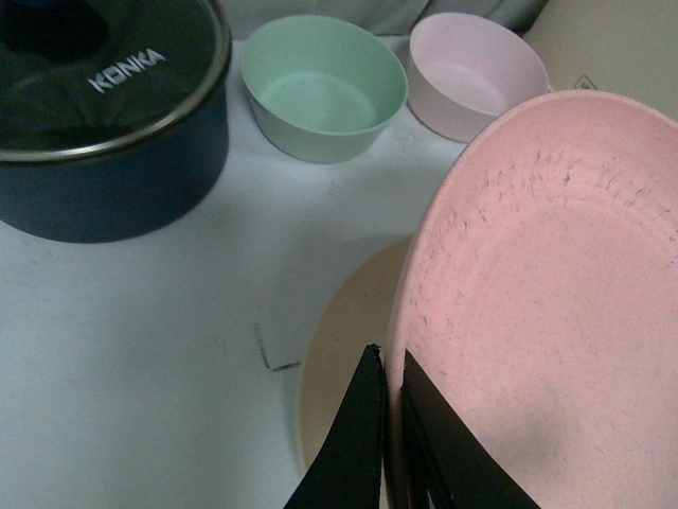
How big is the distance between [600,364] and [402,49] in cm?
32.2

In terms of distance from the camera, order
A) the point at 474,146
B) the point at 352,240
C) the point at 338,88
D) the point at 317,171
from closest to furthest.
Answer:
1. the point at 474,146
2. the point at 352,240
3. the point at 317,171
4. the point at 338,88

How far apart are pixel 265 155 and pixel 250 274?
97mm

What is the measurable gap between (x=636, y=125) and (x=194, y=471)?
0.808ft

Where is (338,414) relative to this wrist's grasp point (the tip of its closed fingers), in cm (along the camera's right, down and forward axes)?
(-0.9, 0.6, -2.6)

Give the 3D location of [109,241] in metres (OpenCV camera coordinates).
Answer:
(-0.139, -0.012, 0.255)

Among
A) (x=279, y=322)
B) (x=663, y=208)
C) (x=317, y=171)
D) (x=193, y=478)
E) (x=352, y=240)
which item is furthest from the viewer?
(x=317, y=171)

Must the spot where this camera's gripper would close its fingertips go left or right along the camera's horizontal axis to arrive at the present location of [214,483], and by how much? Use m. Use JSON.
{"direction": "left", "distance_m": 0.070}

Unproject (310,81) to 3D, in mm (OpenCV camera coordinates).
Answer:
(-22, -147, 345)

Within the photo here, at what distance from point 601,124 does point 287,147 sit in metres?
0.201

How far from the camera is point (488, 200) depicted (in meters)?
0.144

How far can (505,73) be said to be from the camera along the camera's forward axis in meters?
0.379

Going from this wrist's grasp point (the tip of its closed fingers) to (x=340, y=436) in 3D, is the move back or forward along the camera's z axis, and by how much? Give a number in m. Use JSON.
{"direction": "back", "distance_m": 0.031}

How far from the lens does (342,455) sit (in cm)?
6.7

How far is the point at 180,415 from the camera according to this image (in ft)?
0.721

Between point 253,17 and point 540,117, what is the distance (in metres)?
0.264

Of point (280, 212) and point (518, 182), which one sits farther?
point (280, 212)

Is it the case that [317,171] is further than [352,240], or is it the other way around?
[317,171]

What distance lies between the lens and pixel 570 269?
0.515ft

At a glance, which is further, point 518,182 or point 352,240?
point 352,240

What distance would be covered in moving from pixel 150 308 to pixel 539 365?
205mm

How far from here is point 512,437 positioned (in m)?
0.128

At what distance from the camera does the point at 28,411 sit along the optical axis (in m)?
0.208

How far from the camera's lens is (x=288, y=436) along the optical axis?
22.4 centimetres

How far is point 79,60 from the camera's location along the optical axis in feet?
0.637

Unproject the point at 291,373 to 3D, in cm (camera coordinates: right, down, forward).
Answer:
(-2.6, 6.4, 24.1)

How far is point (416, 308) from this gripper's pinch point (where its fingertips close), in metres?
0.024
